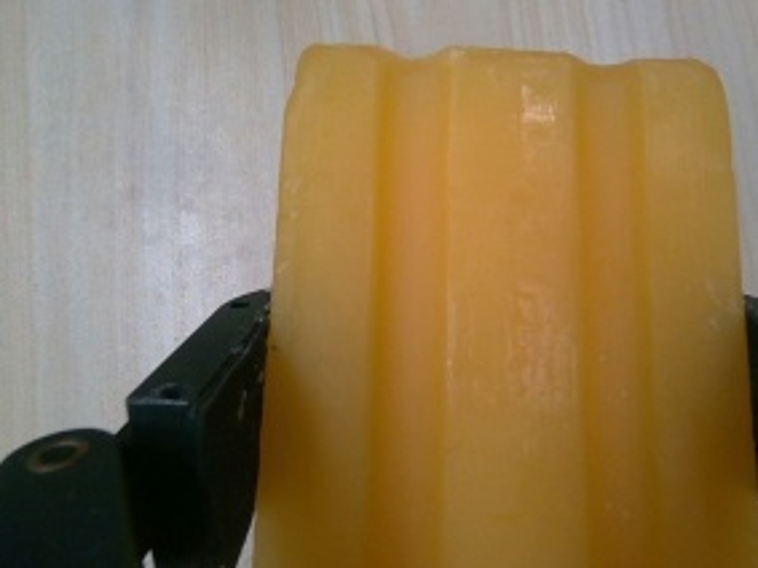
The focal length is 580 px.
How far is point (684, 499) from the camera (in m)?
0.076
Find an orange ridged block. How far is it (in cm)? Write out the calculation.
Location: (507, 451)
Edge pixels: (274, 322), (743, 322)
Apparent span = 743 - 274 = 469 px
Physical span ≈ 6.6 cm
Depth = focal length · physical span / apparent span = 580 · 6.6 / 469 = 8.2 cm
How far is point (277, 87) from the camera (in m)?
0.190
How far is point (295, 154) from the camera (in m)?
0.085
